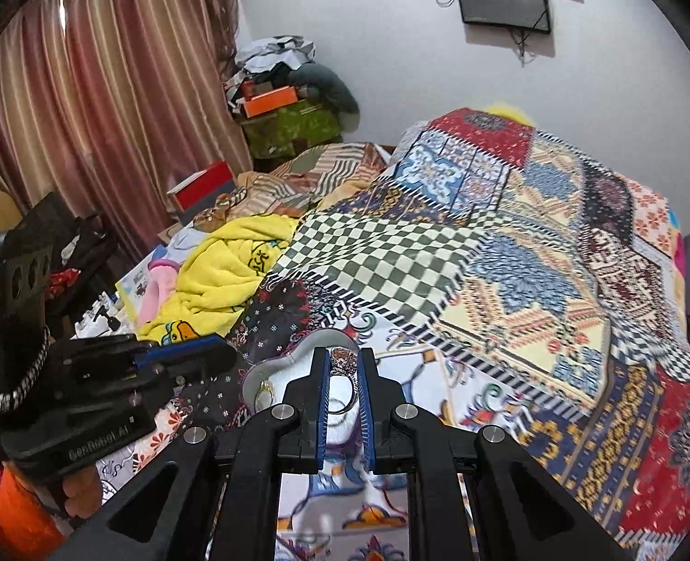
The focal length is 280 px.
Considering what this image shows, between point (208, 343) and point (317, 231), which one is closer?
point (208, 343)

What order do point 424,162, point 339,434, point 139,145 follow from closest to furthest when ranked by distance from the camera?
1. point 339,434
2. point 424,162
3. point 139,145

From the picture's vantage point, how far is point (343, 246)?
35.6cm

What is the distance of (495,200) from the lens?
0.461 meters

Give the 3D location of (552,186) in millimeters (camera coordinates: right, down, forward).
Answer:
(416, -191, 431)

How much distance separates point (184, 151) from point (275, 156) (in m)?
0.580

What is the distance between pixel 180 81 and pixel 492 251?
1855mm

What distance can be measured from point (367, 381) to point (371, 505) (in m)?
0.128

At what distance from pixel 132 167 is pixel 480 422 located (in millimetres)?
1782

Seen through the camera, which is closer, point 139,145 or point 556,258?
point 556,258

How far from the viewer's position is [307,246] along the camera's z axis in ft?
1.260

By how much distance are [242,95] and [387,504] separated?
1832 mm

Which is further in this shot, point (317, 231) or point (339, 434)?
point (317, 231)

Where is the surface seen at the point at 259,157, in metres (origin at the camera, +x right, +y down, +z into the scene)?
(-0.530, -0.775, 1.594)

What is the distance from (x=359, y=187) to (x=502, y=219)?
0.330 m

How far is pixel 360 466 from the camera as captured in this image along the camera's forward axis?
16.9 centimetres

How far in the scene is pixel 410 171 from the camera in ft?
1.607

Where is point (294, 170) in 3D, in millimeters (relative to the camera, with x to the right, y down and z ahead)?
(-192, -425, 1021)

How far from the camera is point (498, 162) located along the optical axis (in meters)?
0.494

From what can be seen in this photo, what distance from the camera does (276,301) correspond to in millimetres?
321

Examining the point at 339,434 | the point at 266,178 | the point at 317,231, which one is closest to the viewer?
the point at 339,434

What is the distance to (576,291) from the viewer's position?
0.216m

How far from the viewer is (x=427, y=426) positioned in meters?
0.069
